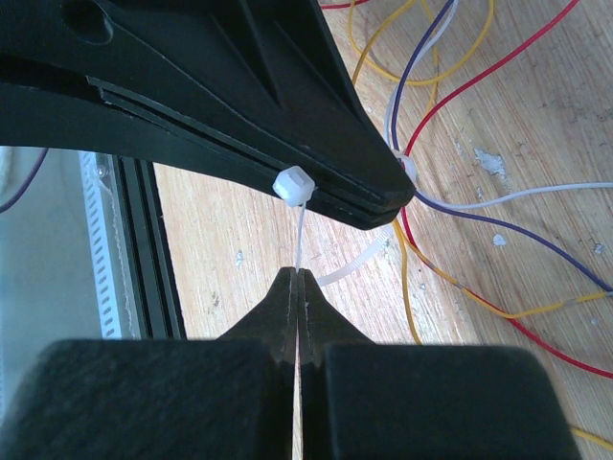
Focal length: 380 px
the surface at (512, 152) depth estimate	16.4cm
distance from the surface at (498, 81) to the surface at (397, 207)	10.9cm
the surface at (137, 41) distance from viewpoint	7.9cm
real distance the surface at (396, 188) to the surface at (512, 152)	9.9cm
